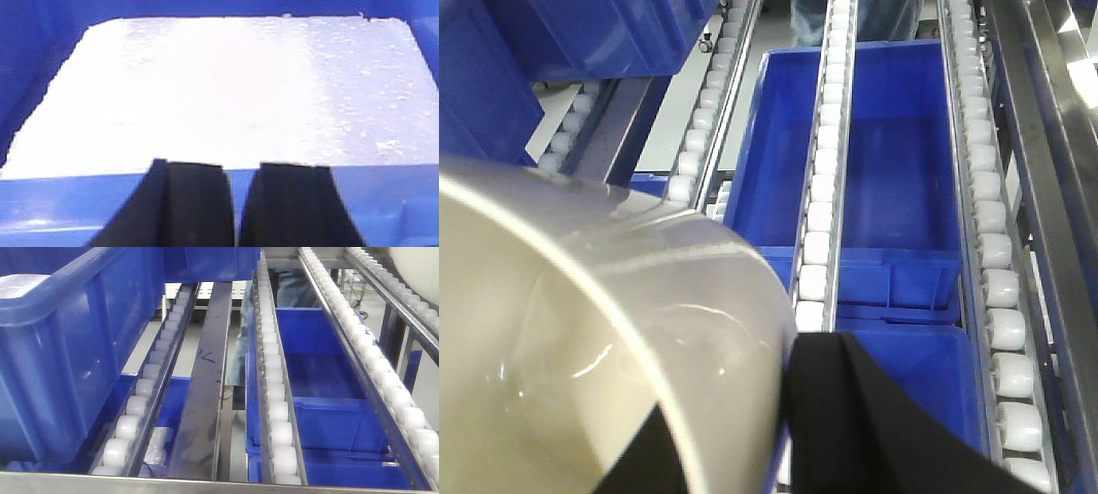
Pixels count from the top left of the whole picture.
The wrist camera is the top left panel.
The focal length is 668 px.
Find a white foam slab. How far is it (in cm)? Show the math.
Location: (234, 92)
Endpoints: (42, 99), (435, 85)
Size in pixels = √((435 − 42)² + (99 − 85)²) = 393 px
Real size ≈ 24.6 cm
Depth = focal length × real size ÷ size in pixels = 668 × 24.6 ÷ 393 = 41.8 cm
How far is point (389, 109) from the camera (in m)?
0.385
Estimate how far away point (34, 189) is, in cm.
17.9
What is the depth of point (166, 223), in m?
0.099
